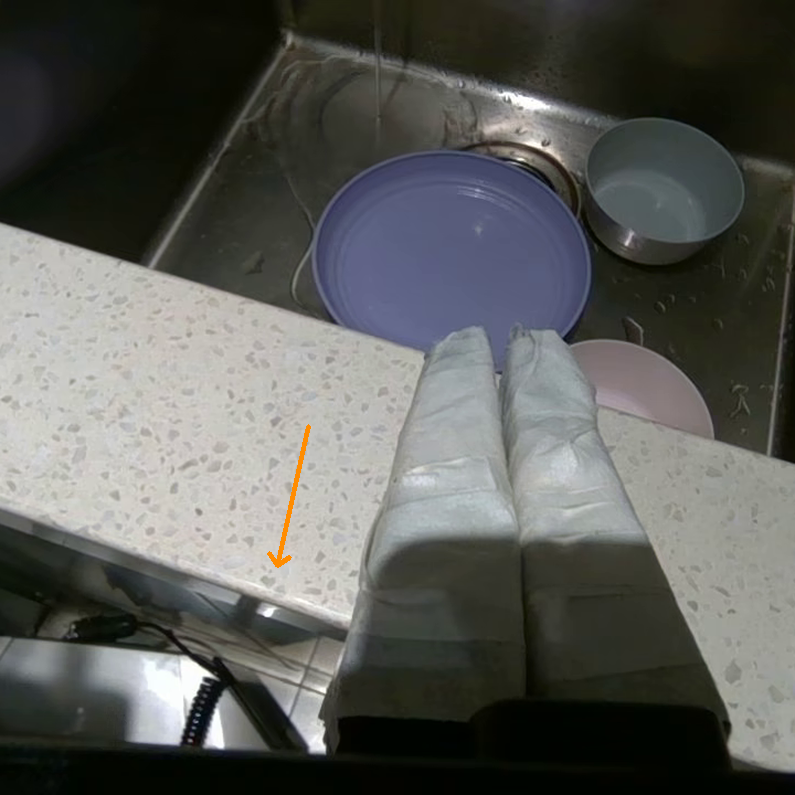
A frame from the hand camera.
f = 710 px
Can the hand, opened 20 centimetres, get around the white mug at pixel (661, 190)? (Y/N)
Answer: Y
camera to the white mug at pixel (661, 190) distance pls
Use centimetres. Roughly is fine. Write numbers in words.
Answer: fifty-six centimetres
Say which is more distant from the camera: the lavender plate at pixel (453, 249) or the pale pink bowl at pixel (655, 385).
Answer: the lavender plate
